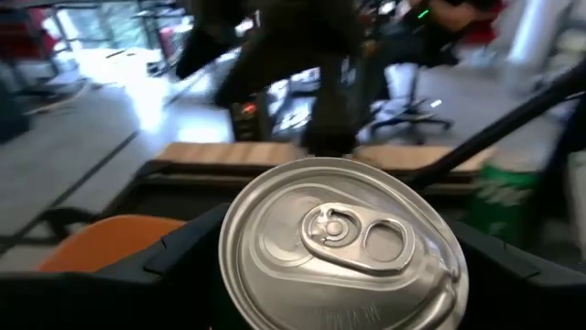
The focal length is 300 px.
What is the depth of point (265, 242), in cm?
7.7
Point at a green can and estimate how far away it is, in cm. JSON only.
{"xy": [507, 178], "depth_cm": 37.7}
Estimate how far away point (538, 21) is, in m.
2.68
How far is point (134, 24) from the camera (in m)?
3.29
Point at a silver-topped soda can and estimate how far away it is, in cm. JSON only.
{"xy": [342, 257], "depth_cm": 7.2}
